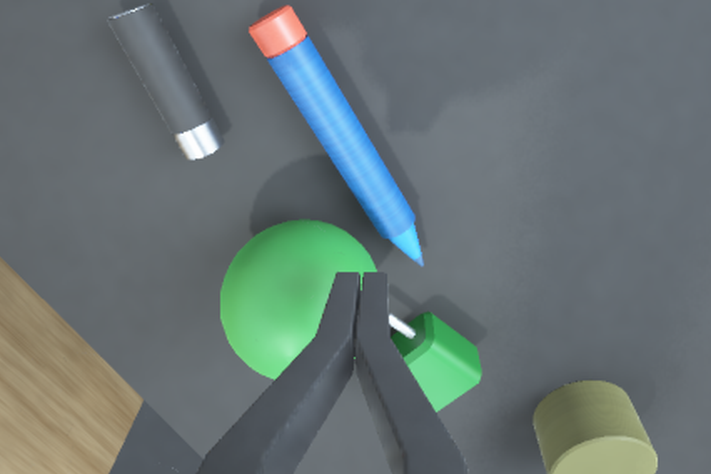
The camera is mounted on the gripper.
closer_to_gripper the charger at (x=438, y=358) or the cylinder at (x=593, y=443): the charger
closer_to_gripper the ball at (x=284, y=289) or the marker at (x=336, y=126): the ball
